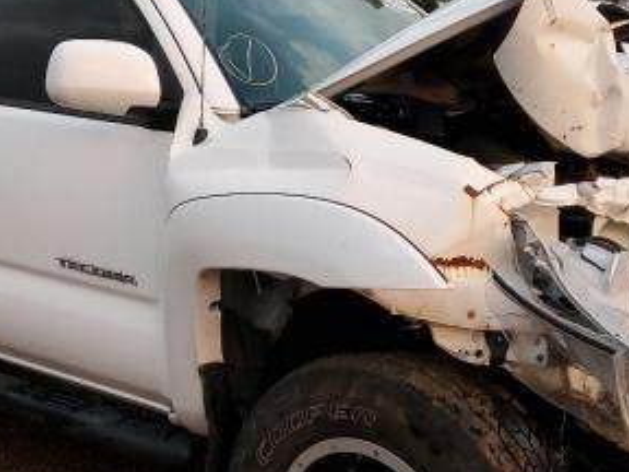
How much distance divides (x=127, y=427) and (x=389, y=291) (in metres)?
1.14

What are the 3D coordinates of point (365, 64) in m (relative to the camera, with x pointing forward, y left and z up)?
(2.92, -0.13, 0.43)

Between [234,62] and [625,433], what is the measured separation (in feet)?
5.17

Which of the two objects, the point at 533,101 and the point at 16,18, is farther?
the point at 16,18

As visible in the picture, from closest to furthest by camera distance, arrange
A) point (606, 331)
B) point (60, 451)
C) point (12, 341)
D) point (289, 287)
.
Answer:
point (606, 331) < point (289, 287) < point (12, 341) < point (60, 451)

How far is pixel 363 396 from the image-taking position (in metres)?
2.79

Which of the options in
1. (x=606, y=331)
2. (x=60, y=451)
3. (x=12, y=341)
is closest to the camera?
(x=606, y=331)

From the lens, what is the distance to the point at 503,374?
2.88 metres

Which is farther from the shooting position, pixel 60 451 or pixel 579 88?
pixel 60 451

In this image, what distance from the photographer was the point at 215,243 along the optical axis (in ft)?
9.77

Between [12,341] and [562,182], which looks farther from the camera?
[12,341]

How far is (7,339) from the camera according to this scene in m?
3.68

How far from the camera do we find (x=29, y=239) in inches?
139

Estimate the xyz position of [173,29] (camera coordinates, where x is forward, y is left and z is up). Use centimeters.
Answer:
(335, 42, 61)

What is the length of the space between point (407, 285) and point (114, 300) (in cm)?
111

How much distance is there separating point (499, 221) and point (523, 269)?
12 cm

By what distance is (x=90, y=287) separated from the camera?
3.45 m

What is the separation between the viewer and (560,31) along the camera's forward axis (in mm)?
2770

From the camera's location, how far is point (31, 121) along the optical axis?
11.6ft

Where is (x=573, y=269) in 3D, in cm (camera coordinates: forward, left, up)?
(260, -57, -8)

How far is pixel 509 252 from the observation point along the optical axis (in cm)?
265

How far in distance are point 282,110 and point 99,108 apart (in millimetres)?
522

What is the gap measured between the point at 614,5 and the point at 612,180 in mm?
564
